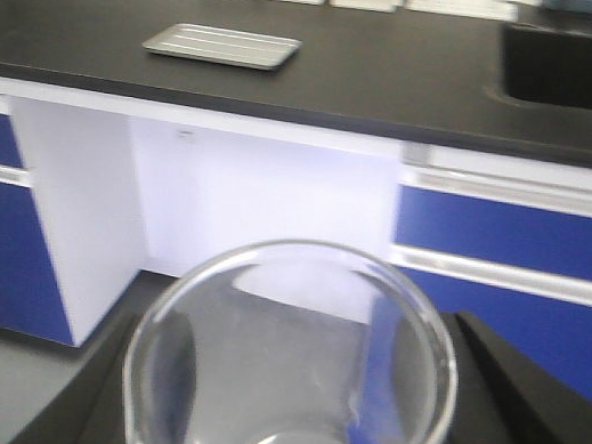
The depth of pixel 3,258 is 118.1 centimeters.
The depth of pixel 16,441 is 7.8 centimeters.
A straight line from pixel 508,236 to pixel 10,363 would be 111.4 centimeters long.
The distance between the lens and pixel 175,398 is 8.7 centimeters.
